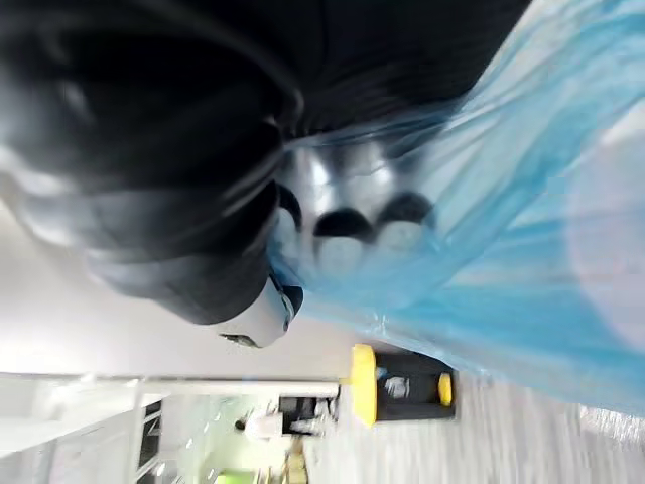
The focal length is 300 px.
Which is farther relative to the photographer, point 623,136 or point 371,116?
point 623,136

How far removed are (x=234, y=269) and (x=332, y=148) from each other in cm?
5.8

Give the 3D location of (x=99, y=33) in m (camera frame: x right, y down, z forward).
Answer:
(-0.024, -0.024, 0.033)

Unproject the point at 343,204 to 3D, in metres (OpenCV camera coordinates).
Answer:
(0.013, -0.021, 0.125)

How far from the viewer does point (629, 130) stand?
0.174 metres

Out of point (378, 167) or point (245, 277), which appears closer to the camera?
point (245, 277)

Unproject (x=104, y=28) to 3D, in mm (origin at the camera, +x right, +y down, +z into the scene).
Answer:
(-23, -25, 33)

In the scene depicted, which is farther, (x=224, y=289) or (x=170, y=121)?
(x=224, y=289)

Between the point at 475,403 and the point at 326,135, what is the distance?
139.8 centimetres

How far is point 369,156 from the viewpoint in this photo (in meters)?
0.118

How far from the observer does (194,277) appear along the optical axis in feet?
0.221

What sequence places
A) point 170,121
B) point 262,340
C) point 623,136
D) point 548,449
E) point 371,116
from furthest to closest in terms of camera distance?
point 548,449, point 623,136, point 262,340, point 371,116, point 170,121

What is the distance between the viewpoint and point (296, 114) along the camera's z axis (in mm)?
58

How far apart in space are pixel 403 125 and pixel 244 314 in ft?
0.285

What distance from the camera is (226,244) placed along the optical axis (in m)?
0.062

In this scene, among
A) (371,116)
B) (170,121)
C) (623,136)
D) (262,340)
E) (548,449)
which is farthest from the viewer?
(548,449)

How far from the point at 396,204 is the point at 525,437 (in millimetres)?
1164

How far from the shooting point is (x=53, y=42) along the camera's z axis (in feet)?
0.108

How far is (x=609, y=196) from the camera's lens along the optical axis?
0.168m

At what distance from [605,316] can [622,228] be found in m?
0.050

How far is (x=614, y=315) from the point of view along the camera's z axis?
167 millimetres

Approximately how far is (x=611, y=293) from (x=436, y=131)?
14.8cm

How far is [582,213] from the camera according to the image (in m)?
0.172
